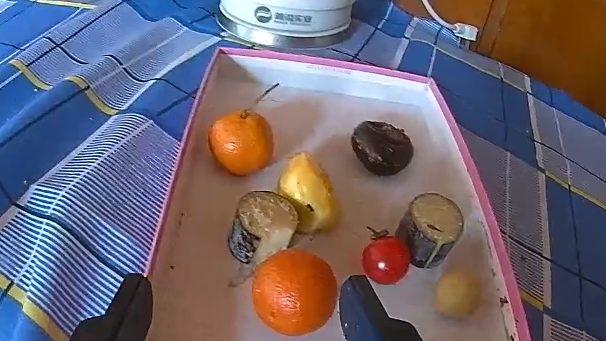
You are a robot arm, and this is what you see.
How far should the jaws open to grab the yellow fruit located at (304, 183)? Tell me briefly.
=> About 24 mm.
How big is the yellow fruit located at (304, 183) along its longest side? Tell me briefly.
=> I'd put the yellow fruit located at (304, 183) at 45 mm.
So how far away from us is the dark fruit located at (384, 148) in this picture? Tell me briefly.
=> Roughly 255 mm from the viewpoint.
When you look at this picture and think about how far things are from the camera, which would you say is nearer, the orange located at (293, 288) or the yellow fruit located at (304, 183)? Tell me briefly.
=> Looks like the orange.
